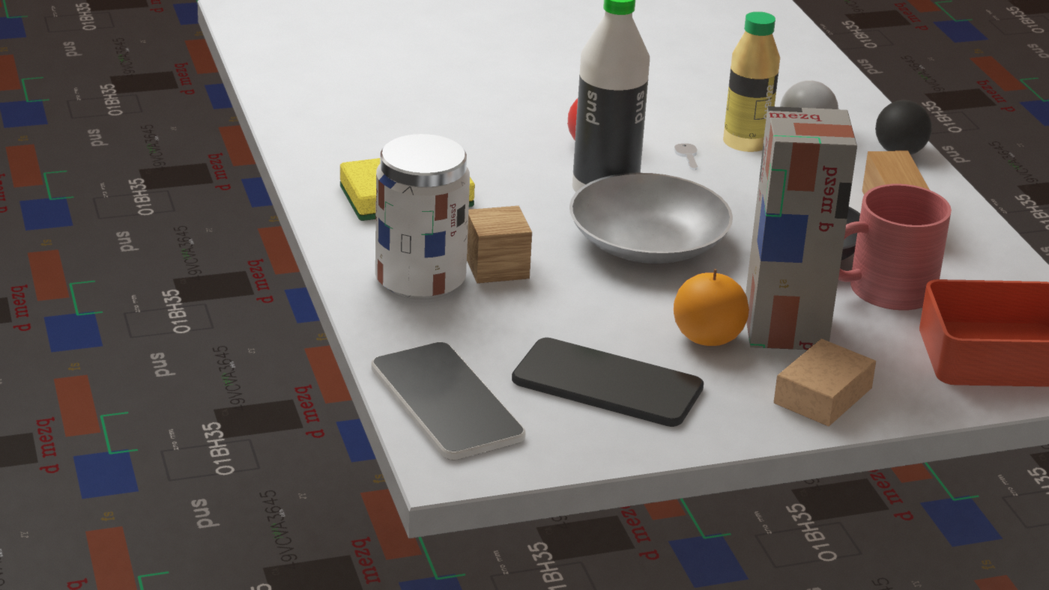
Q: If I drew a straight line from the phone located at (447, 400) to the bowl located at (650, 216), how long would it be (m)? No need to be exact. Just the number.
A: 0.4
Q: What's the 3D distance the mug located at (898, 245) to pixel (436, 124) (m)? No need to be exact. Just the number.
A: 0.5
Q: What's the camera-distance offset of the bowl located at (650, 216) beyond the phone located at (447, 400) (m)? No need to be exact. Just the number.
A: 0.3
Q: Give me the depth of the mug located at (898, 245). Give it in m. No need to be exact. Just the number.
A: 1.9
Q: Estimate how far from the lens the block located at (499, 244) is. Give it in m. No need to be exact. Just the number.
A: 1.9
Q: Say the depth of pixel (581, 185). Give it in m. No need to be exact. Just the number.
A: 2.1
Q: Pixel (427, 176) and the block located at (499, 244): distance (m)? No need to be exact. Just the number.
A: 0.1
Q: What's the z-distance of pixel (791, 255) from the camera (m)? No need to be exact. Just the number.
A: 1.8
